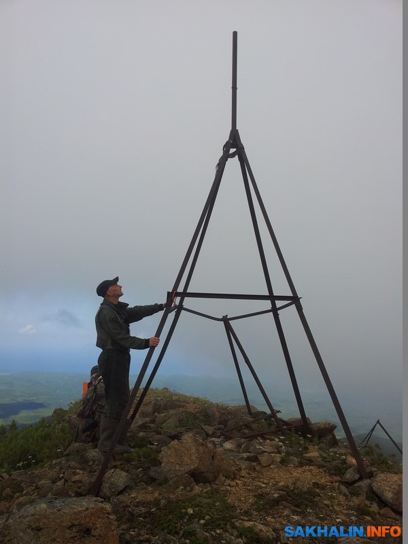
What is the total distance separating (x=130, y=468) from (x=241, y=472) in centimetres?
148

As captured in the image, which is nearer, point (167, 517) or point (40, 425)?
point (167, 517)

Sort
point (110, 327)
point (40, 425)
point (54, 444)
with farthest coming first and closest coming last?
point (40, 425)
point (54, 444)
point (110, 327)

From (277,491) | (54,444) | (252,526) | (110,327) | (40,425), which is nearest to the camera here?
(252,526)

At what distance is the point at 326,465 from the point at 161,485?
240 centimetres

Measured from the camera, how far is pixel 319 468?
5.68m

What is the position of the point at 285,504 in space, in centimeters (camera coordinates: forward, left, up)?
(452, -92, -263)

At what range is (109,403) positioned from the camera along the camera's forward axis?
227 inches

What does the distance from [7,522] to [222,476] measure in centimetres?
244

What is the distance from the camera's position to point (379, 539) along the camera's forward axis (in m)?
4.11

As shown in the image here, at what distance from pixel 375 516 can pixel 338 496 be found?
1.49 feet

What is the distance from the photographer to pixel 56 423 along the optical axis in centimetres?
841

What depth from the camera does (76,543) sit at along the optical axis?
12.0 ft

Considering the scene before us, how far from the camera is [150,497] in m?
4.66

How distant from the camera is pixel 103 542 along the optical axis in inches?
146

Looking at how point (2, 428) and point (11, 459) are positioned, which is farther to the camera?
point (2, 428)

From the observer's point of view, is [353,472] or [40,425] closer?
[353,472]

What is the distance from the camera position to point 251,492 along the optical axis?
4.76 meters

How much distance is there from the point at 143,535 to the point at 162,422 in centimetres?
367

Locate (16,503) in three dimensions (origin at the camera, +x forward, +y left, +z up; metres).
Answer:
(4.92, 2.31, -2.85)

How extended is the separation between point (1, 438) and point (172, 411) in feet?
10.7

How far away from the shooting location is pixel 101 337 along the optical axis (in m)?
5.79

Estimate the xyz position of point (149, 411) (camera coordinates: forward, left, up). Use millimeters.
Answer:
(8414, 1153, -2945)
